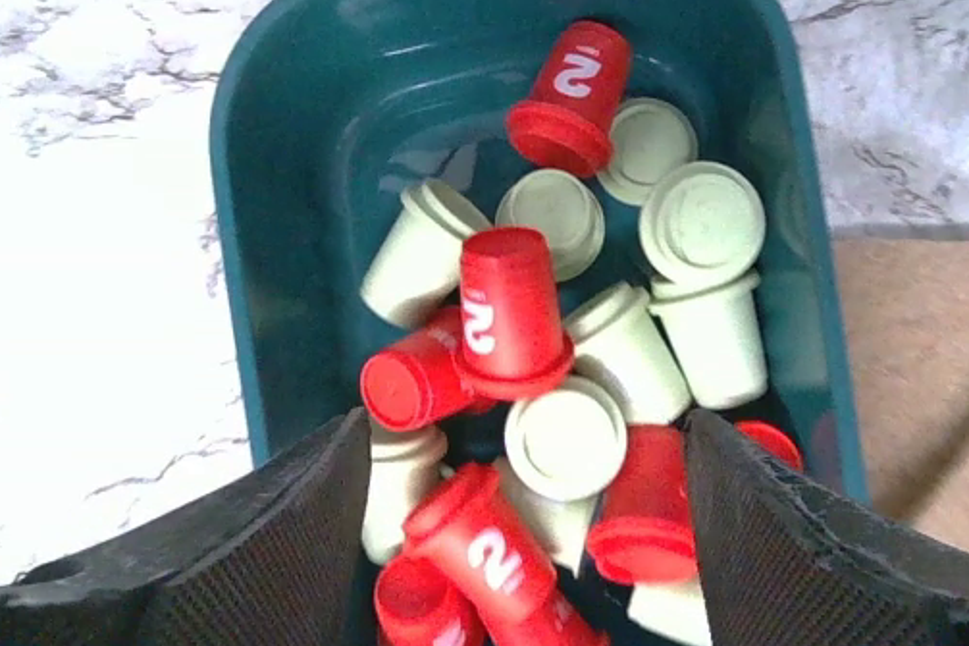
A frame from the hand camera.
Question: one of the capsules how wide
Answer: roughly 1.1 in

Question: So how far away from us is the capsules in this picture?
Answer: Close to 8.2 in.

Question: What would the capsules measure tip to tip?
Answer: Roughly 1.9 in at its longest.

Question: Camera-to-basket range?
Answer: It's 8.3 in away.

